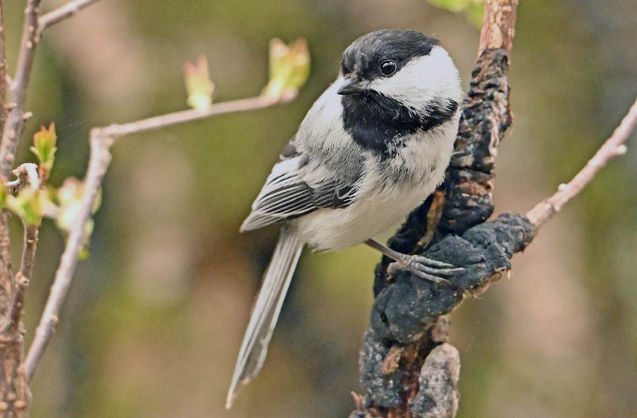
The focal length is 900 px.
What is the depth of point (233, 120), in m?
0.34
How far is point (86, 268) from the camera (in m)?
0.34
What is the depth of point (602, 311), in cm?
33.6
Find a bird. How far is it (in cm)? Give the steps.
Location: (355, 166)
Edges: (228, 408), (434, 39)
Span in the image = √((434 - 228)² + (408 - 39)²) = 423 px
Actual span ≈ 12.0 cm
Distance = focal length · actual span / span in the image = 900 · 12.0 / 423 = 25.5 cm
